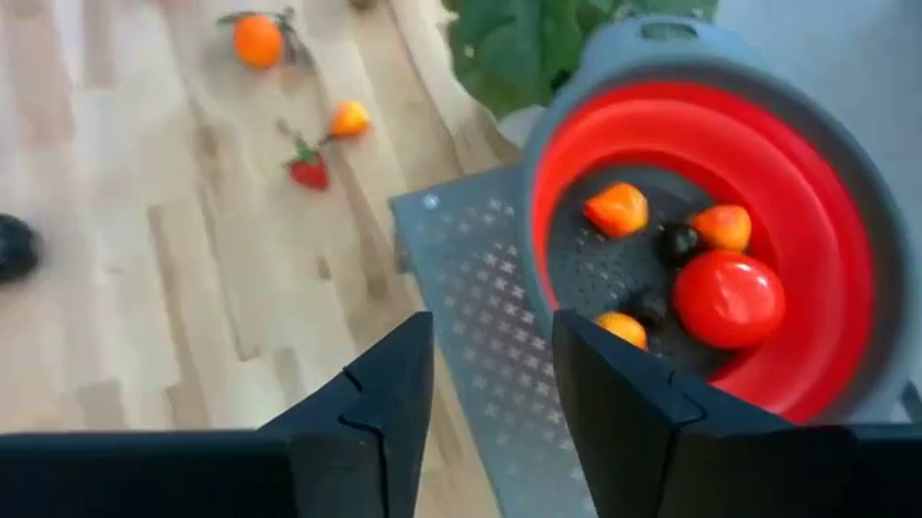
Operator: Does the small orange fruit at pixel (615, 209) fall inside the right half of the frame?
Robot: yes
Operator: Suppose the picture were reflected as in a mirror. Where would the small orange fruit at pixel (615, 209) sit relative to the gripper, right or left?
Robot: left
